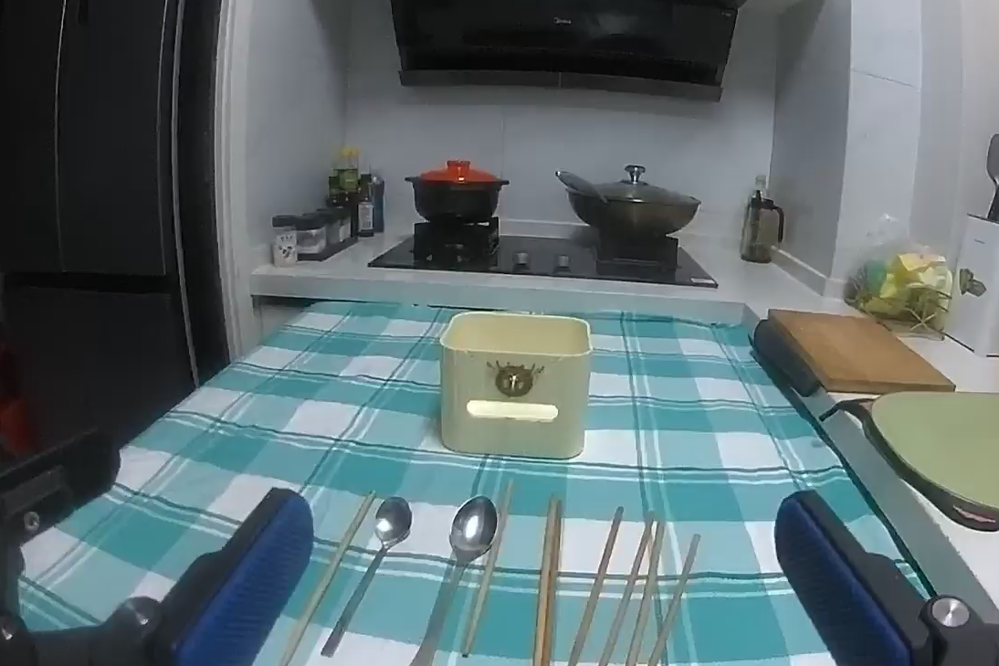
Tell me the distance from the viewpoint to the fridge.
Approx. 97.7 cm
I'm wondering whether the red-lidded pot is less wide than 42 cm.
Yes
farther from camera: the red-lidded pot or the wooden board at column 852, row 354?
The red-lidded pot
Please report the distance between the lens and the green board at column 994, row 458.
Approx. 44.8 cm
